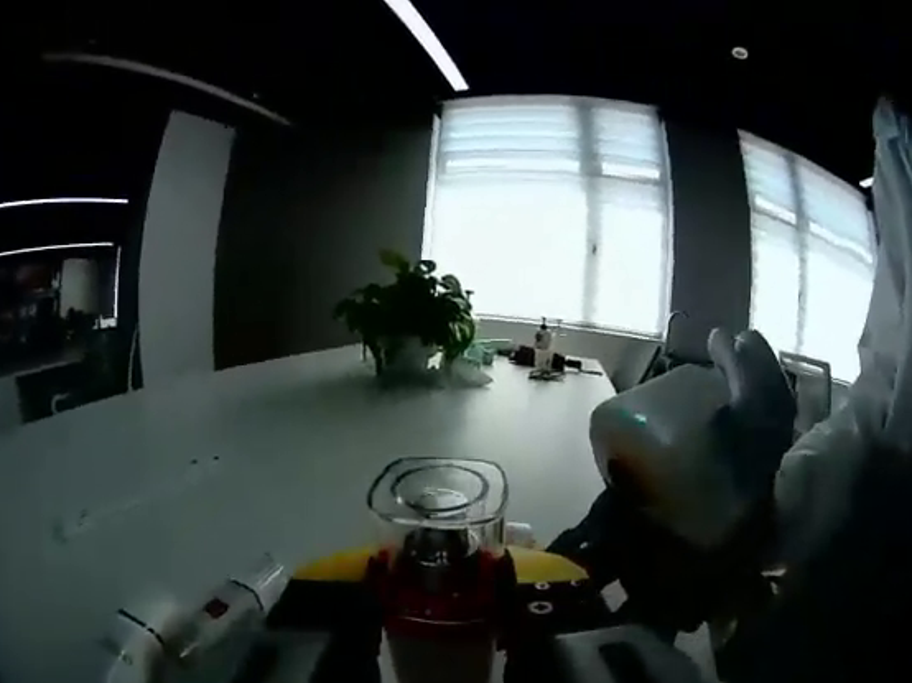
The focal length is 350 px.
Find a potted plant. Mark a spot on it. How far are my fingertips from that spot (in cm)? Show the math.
Where the fingertips would meet: at (437, 526), depth ≈ 12.4 cm
Potted plant: at (410, 318), depth ≈ 88.7 cm
Forward = object depth - fingertip depth = 88.7 - 12.4 = 76.3 cm
Right of the fingertips ≈ -8.5 cm
Down from the fingertips ≈ -24.2 cm
Straight-line distance = √(forward² + right² + down²) = √(76.3² + (-8.5)² + (-24.2)²) = 80.5 cm
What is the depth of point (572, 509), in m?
0.36
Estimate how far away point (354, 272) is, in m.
2.63
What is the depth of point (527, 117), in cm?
200.2
